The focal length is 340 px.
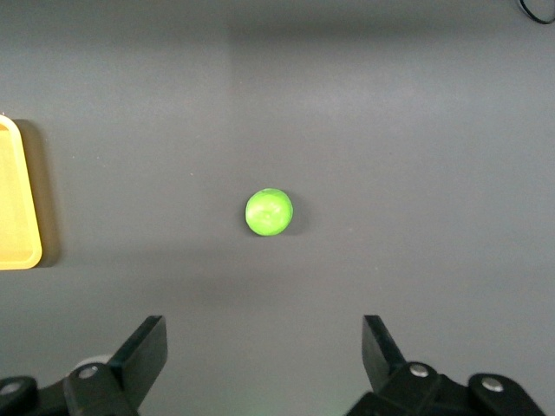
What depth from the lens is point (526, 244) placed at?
23.20 inches

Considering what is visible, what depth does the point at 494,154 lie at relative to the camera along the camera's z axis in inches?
22.14

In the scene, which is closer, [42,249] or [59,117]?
[59,117]

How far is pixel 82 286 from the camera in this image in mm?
623

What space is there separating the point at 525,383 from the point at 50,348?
0.921 meters

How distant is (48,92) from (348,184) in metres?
0.531

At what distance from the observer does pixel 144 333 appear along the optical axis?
13.1 centimetres

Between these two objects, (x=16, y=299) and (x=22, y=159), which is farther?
(x=16, y=299)

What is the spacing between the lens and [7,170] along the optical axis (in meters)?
0.584

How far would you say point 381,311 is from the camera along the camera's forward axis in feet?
2.031

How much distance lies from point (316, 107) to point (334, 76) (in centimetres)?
5.5

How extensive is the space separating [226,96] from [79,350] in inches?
22.10

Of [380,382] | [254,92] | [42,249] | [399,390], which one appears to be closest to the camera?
[399,390]

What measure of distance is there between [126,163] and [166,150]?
0.075 m

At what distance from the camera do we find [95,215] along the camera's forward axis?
59.7 cm

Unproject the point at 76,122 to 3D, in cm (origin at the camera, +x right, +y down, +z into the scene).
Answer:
(-34.6, -14.8, 56.8)

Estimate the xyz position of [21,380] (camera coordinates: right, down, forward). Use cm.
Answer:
(-7.9, 5.2, 10.1)

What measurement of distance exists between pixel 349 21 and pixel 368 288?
0.454 m

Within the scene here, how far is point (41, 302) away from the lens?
2.071ft

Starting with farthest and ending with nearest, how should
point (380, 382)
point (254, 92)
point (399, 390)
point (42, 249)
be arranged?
point (42, 249) > point (254, 92) > point (380, 382) > point (399, 390)

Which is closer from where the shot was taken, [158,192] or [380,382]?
[380,382]

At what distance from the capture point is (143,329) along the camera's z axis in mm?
134

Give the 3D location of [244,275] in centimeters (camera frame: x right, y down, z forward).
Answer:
(-6.5, 12.0, 61.2)
